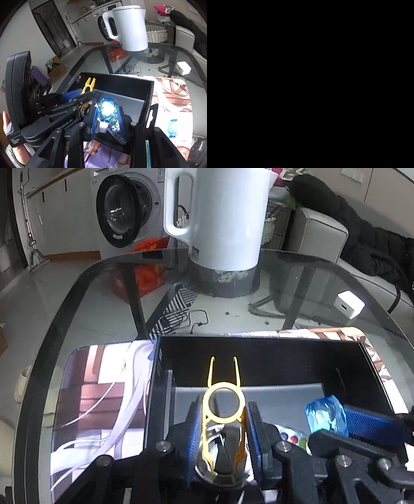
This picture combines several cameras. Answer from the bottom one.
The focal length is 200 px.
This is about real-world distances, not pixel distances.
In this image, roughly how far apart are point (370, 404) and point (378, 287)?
89.3cm

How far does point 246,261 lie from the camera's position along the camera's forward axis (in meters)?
0.361

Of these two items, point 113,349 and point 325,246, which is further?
point 325,246

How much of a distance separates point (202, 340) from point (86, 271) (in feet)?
1.250

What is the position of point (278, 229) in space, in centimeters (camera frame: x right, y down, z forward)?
(39.2, -62.7, 99.0)

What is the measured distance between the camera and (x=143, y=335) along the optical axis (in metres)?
0.239

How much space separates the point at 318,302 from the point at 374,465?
0.308 m

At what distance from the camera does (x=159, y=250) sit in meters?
0.427

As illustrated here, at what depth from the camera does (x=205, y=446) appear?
4.48 inches

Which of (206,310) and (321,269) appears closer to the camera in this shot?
(206,310)

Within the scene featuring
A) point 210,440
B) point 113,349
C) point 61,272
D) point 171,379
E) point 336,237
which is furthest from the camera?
point 61,272

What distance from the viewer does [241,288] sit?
0.318 meters

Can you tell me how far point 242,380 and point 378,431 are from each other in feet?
0.405

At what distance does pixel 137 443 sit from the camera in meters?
0.146

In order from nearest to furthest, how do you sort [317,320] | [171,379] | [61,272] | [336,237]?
[171,379], [317,320], [336,237], [61,272]

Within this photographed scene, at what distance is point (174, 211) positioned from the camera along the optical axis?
322 mm

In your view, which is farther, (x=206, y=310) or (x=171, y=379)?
(x=206, y=310)

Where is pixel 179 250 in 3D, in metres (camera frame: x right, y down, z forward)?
(-0.064, -0.196, 0.426)

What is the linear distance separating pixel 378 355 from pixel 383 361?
0.013m

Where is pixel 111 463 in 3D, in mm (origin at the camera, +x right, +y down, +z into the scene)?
(-40, 49, 61)

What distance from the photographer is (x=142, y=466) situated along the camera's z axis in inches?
2.35

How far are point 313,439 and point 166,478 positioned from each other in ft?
0.264

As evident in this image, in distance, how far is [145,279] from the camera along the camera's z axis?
1.099 feet
